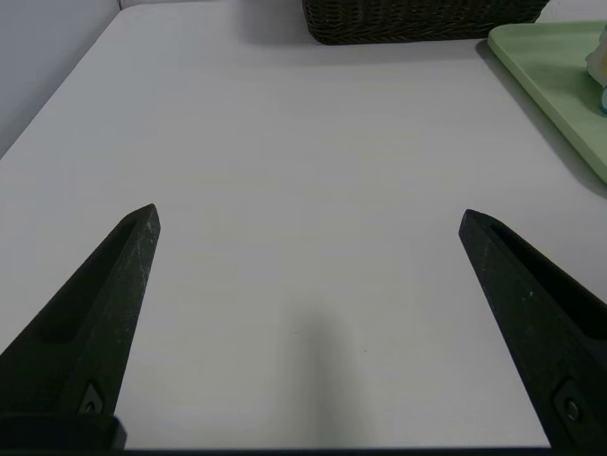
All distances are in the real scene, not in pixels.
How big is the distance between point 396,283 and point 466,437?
78mm

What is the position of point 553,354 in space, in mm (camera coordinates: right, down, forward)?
(50, 26, 84)

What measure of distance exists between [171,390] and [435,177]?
0.210 m

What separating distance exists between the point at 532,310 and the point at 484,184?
0.203m

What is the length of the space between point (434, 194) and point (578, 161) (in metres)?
0.112

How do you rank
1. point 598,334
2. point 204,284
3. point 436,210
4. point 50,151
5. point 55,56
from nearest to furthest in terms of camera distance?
point 598,334
point 204,284
point 436,210
point 50,151
point 55,56

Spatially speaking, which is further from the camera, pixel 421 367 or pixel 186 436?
pixel 421 367

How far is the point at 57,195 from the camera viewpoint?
0.896ft

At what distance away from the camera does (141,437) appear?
0.537 ft

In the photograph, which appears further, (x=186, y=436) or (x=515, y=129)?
(x=515, y=129)

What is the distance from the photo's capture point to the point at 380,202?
265 millimetres

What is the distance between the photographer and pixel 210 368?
0.608ft

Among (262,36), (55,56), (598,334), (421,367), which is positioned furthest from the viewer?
(262,36)

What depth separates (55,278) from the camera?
8.77 inches

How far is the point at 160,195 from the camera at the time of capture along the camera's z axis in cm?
27.2

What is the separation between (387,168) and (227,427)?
0.644 ft

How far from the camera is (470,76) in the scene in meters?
0.386

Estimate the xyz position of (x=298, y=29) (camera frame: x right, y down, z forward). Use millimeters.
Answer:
(-7, -233, 478)

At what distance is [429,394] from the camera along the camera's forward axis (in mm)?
178

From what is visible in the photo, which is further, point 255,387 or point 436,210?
point 436,210

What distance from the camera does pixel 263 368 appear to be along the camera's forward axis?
18.6 centimetres

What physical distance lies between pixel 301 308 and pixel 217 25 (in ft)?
1.381

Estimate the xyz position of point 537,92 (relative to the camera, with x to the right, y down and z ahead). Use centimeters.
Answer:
(18.8, -10.9, 33.9)
